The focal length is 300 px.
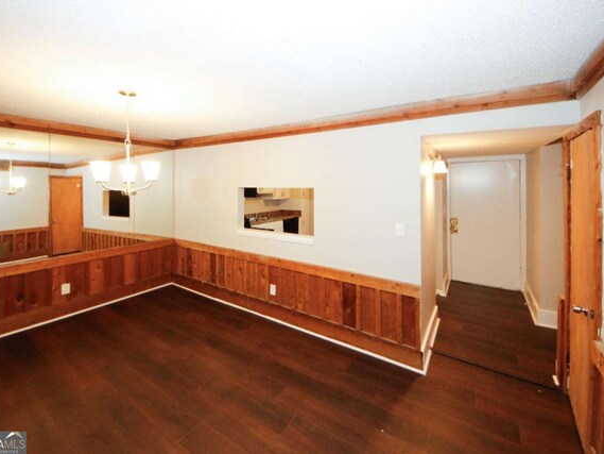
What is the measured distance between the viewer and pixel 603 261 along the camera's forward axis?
1735 mm

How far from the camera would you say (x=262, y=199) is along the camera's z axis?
20.7 ft

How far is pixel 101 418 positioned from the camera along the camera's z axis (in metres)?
2.14

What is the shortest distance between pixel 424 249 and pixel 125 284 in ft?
13.7

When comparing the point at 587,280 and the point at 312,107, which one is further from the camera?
the point at 312,107

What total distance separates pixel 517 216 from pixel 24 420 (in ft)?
20.3

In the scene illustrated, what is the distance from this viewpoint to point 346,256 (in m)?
3.24

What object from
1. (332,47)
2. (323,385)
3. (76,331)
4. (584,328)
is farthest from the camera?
(76,331)

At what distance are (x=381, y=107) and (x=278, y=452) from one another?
9.44ft

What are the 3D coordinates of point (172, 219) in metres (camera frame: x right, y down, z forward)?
(-2.21, -0.13, 5.06)

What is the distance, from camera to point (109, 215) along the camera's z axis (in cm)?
465

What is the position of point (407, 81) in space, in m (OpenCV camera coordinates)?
(0.77, -1.06, 2.19)

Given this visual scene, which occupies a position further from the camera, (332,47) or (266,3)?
(332,47)

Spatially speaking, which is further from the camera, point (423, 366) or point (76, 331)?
point (76, 331)

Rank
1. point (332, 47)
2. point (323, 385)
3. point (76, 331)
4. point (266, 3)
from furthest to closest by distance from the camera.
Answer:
1. point (76, 331)
2. point (323, 385)
3. point (332, 47)
4. point (266, 3)

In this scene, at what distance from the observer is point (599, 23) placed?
1.46 metres

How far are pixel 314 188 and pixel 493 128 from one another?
1.75m

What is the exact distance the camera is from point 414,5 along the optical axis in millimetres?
1332

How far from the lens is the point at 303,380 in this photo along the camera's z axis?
264 cm

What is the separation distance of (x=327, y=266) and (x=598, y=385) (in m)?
2.22

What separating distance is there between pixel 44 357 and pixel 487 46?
4387 millimetres

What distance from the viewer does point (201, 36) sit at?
157cm

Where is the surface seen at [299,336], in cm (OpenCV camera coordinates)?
(-3, 126, 342)
